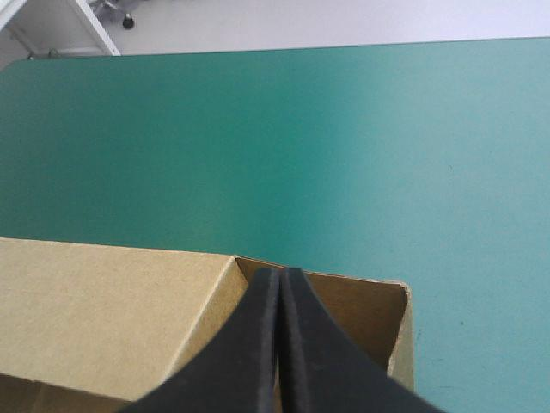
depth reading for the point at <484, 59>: 550 millimeters
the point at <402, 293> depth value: 231 millimeters
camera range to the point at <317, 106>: 578 millimeters
